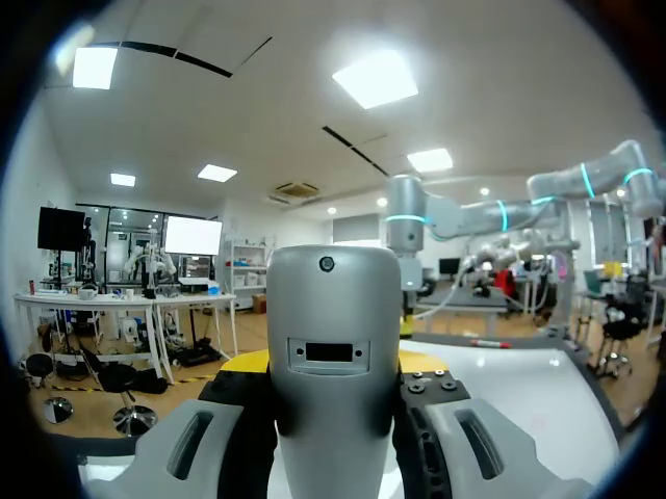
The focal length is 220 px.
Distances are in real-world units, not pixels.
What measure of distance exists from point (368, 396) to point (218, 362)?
2463 millimetres

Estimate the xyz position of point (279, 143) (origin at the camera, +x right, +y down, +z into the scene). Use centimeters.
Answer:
(-79.6, -153.8, 262.7)

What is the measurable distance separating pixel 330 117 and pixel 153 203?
15.754ft

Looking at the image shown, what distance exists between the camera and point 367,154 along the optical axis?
2.995 meters

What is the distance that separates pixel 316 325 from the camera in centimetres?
6.8

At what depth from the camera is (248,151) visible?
270.5 centimetres

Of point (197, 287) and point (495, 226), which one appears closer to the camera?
point (495, 226)

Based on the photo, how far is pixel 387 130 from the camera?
92.72 inches

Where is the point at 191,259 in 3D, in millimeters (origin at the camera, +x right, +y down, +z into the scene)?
(-1459, 18, 1855)

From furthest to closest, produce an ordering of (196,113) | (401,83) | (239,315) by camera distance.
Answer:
(239,315) → (196,113) → (401,83)

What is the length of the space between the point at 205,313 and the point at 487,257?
4252 mm

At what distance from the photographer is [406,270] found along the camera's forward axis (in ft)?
1.660

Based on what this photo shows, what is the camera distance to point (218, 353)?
77.61 inches

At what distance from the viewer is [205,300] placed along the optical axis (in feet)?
5.207

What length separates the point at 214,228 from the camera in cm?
205.2

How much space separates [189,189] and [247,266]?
213.4 centimetres

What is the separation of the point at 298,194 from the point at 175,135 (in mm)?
2967

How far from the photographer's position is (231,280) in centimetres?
414.4

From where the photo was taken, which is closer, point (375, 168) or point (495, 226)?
point (495, 226)

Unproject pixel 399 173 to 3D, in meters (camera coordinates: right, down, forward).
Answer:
(1.068, -1.488, 3.582)

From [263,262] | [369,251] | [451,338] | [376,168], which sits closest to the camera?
[369,251]

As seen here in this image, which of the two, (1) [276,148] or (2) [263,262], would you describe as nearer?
(1) [276,148]

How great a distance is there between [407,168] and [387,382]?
3.850 m
